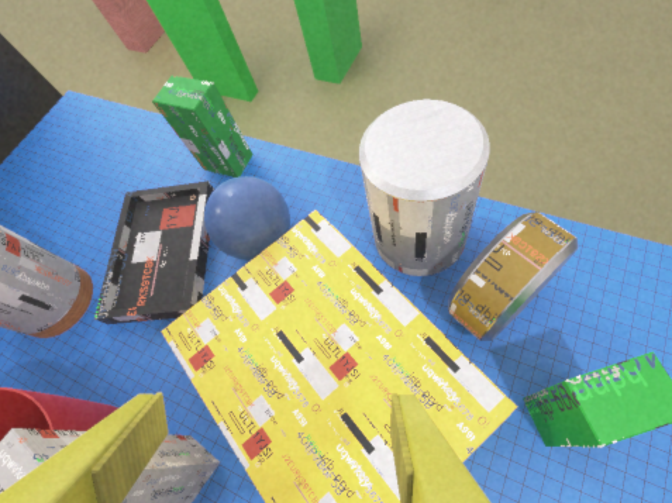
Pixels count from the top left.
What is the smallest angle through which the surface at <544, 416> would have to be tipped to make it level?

about 90 degrees

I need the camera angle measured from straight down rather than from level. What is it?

about 29 degrees

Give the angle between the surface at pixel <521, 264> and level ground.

about 12 degrees

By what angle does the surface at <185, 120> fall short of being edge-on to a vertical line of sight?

about 0 degrees

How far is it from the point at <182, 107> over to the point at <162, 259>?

about 13 cm

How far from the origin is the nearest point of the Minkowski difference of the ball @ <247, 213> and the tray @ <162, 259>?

about 2 cm

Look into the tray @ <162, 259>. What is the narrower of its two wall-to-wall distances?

about 7 cm

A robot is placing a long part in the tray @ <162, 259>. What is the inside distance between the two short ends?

about 11 cm

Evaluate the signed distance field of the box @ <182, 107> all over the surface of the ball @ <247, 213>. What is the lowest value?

about 4 cm

